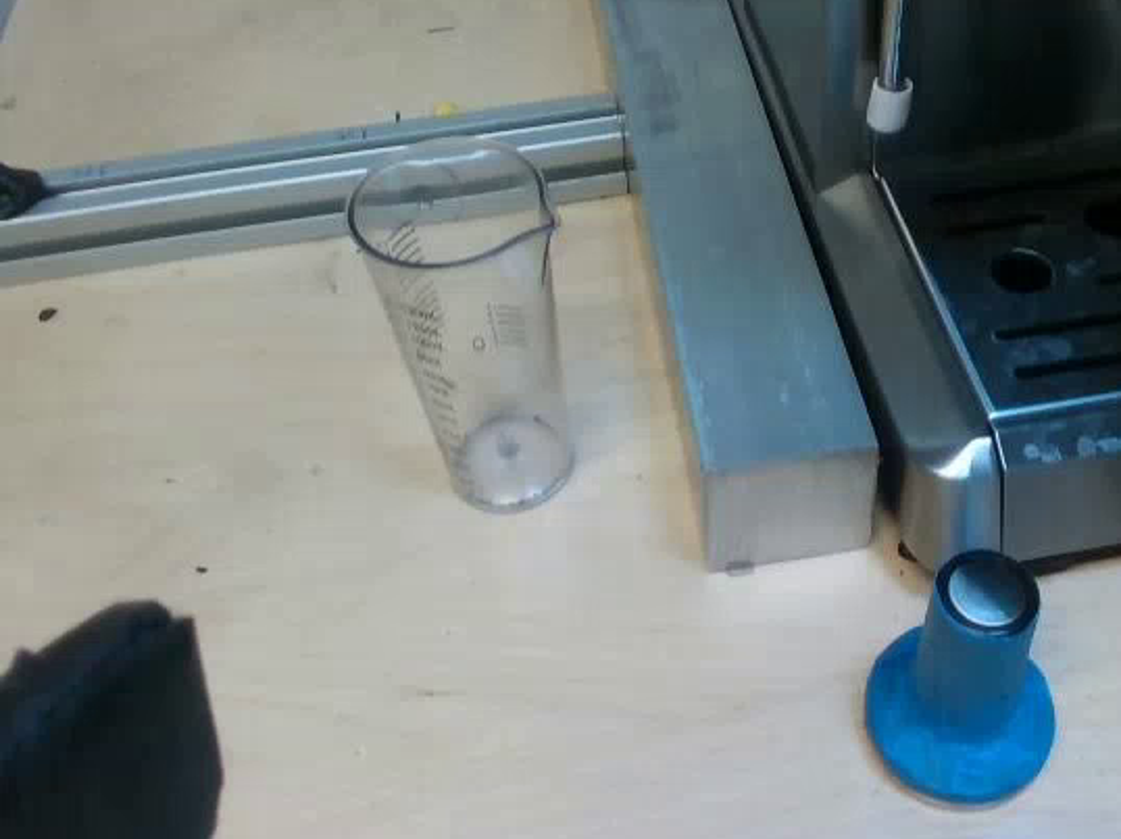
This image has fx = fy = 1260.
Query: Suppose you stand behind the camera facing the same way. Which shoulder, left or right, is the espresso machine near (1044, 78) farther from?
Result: left
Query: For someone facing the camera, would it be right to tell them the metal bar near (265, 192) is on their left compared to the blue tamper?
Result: no
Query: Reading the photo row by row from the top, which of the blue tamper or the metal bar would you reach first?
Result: the metal bar
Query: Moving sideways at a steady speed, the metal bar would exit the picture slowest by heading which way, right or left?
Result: right
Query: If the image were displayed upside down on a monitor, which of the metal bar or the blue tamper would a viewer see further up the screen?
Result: the blue tamper
